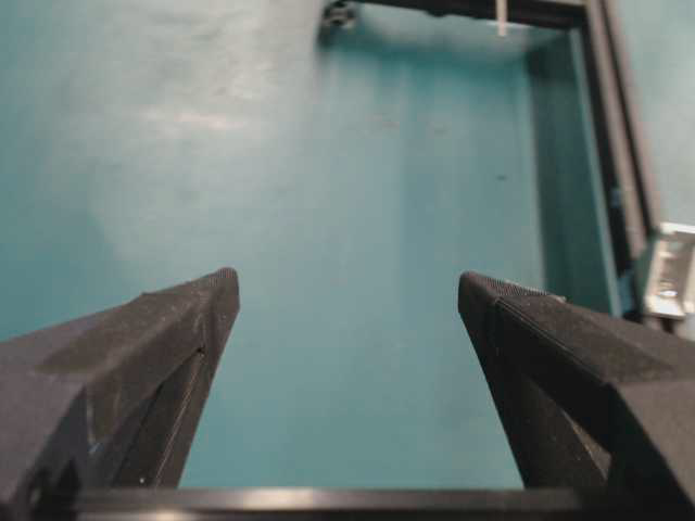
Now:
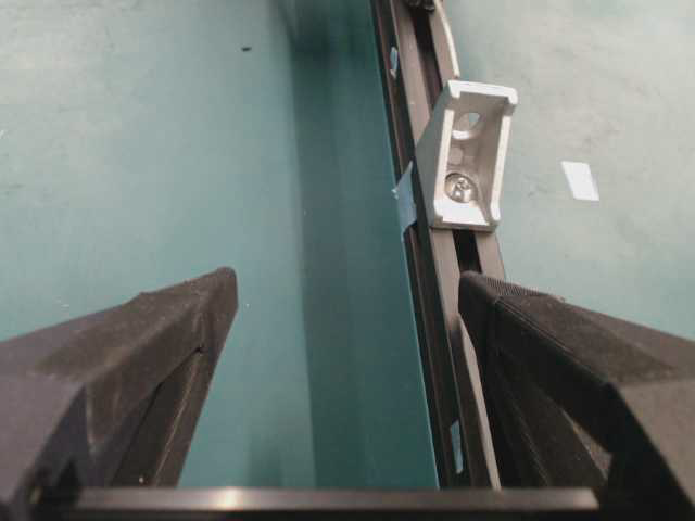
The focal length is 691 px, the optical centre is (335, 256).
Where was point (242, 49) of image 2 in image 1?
[499, 177]
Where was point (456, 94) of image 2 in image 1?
[667, 232]
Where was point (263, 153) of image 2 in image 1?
[517, 253]
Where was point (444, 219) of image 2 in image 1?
[652, 310]
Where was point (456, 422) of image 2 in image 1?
hidden
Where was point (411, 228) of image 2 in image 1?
[627, 313]
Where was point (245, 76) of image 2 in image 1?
[502, 197]
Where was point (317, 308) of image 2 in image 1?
hidden
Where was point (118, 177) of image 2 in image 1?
[425, 264]
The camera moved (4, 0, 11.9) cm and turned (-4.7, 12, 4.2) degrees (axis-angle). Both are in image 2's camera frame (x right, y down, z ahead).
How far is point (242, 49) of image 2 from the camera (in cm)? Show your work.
Match in image 1: (499, 177)
Lens distortion: small
With the camera's turn undone = (499, 177) rotated by (4.7, -12, -4.2) degrees = (344, 115)
Parallax in x = 344 - 242 = 102 px
Pixels from centre = 344 - 335 = 9 px
Depth = (focal length * move right - pixels from centre * move ahead) / parallax = (691 * 4 - 9 * 11.9) / 102 = (2764 - 107.1) / 102 = 2656.9 / 102 = 26.0 cm
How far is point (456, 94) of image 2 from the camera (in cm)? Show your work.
Match in image 1: (667, 232)
Lens distortion: small
With the camera's turn undone = (667, 232) rotated by (4.7, -12, -4.2) degrees = (500, 161)
Parallax in y = 161 - 94 = 67 px
Pixels from centre = 161 - 256 = -95 px
Depth = (focal length * move down - pixels from centre * move ahead) / parallax = (691 * 0 - (-95) * 11.9) / 67 = (0 - (-1130.5)) / 67 = 1130.5 / 67 = 16.9 cm
